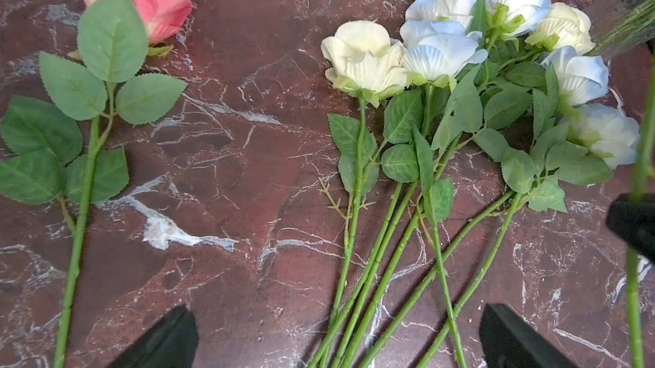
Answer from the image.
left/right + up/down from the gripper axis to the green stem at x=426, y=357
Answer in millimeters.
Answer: Shift 76 mm to the right and 180 mm down.
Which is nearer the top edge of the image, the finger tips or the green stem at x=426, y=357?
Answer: The finger tips are closer to the top edge than the green stem at x=426, y=357.
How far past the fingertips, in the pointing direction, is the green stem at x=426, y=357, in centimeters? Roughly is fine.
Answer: 9 cm.
